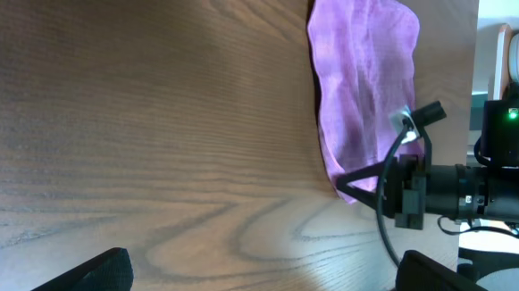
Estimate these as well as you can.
Tell me whether the cloth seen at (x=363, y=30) sits left of the fingers. Answer yes or no.
=> No
I need the approach-axis distance from the fingertips to the cloth. Answer in a sentence.
=> Moving straight along its axis, the tool tip reaches the level of the cloth after 15.1 in.
For the gripper to line up with the cloth, what vertical move in the gripper's frame is needed? Answer in a sentence.
=> The vertical component of the cloth's offset from the gripper axis, in the wrist image, is 2.3 in up.
